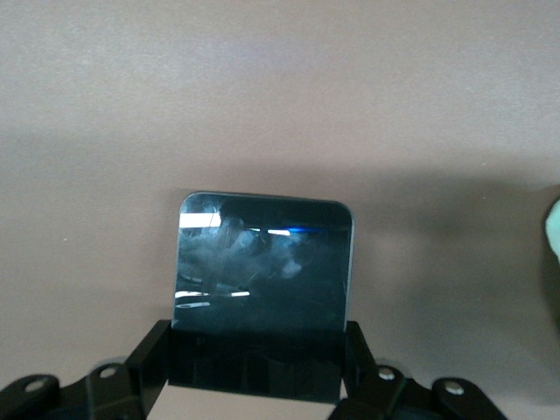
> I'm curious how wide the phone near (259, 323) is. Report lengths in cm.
roughly 7.0 cm
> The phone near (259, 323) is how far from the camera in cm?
roughly 13.9 cm
